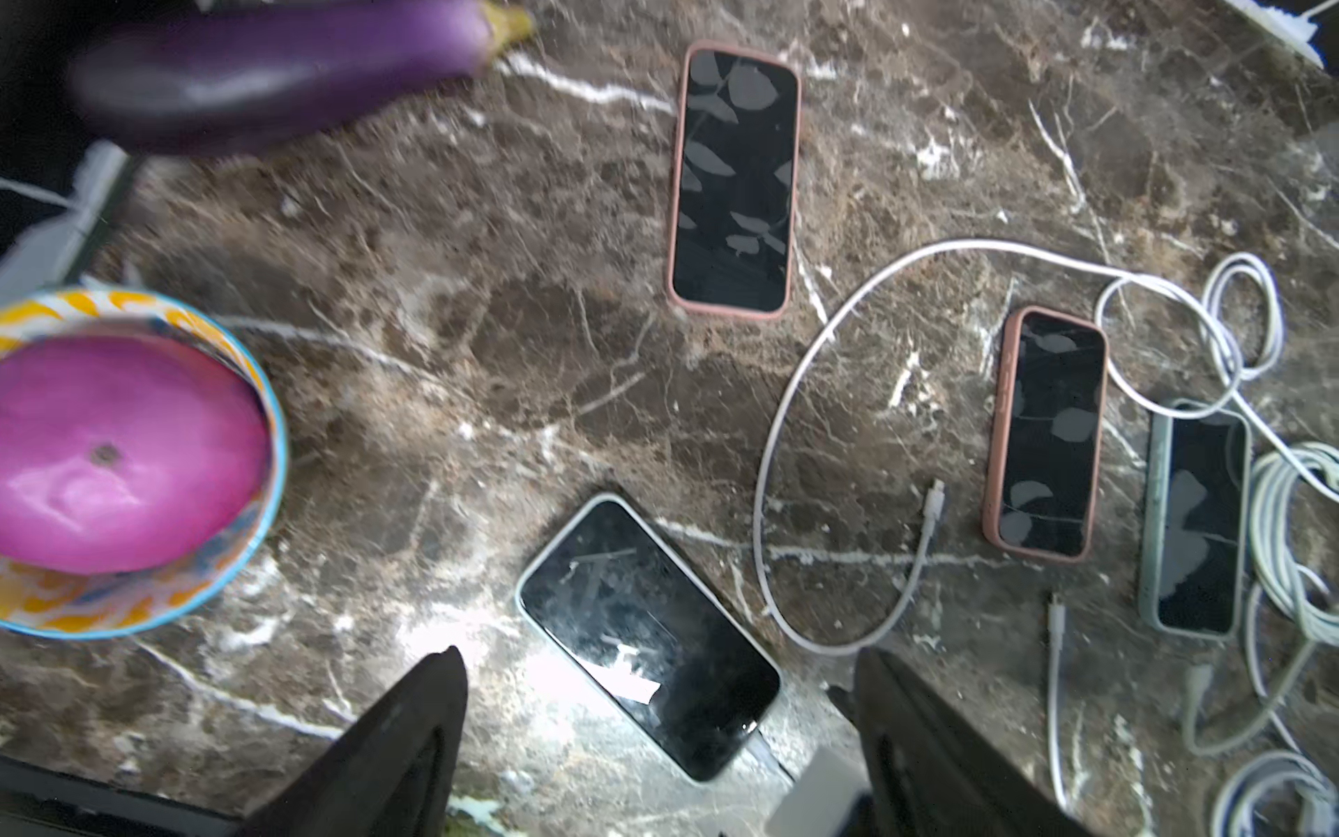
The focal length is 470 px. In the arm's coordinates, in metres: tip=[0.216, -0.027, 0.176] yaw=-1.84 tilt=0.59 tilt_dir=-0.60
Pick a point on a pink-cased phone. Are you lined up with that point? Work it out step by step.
Pink-cased phone: at (699, 44)
Going straight down, the gripper lands at: (596, 535)
Gap right in the image ≈ 0.063 m
Gap up in the image ≈ 0.275 m
Image right, in the arm's axes = (cos(yaw), sin(yaw)) = (cos(-1.84), sin(-1.84)) = (-0.266, -0.964)
Image up, in the arm's axes = (-sin(yaw), cos(yaw)) = (0.964, -0.266)
Move = gap right × image right + gap up × image up = 0.063 × (-0.266, -0.964) + 0.275 × (0.964, -0.266) = (0.248, -0.134) m
New position = tip + move = (0.216, -0.027) + (0.248, -0.134) = (0.464, -0.161) m
Distance to move = √(0.248² + (-0.134)²) = 0.282 m
Lined up (within 0.02 m)? 0.282 ≥ 0.02, so no
